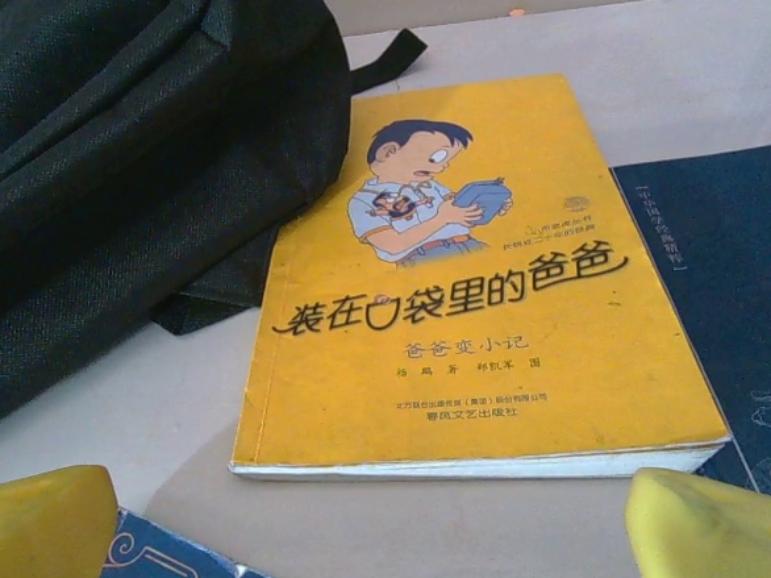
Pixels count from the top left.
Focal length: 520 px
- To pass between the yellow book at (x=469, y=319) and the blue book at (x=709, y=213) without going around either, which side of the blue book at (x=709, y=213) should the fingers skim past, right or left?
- Left
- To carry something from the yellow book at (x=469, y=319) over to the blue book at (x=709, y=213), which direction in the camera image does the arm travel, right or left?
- Right
